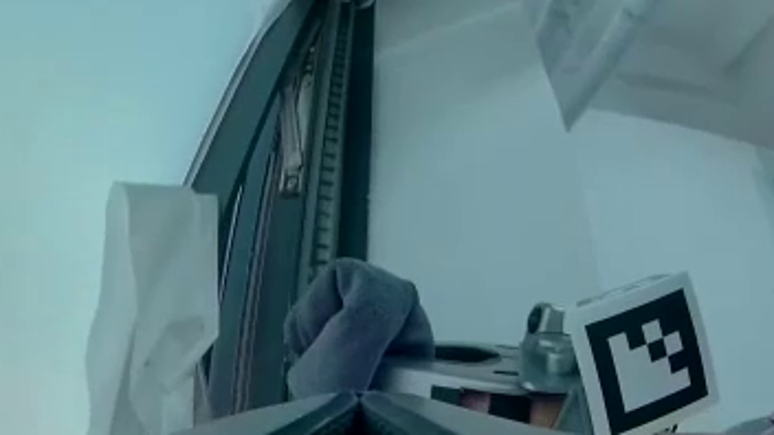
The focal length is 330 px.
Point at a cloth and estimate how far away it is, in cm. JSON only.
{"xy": [361, 315], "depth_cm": 17.4}
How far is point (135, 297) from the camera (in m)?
0.220
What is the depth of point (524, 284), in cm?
31.2
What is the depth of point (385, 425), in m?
0.087
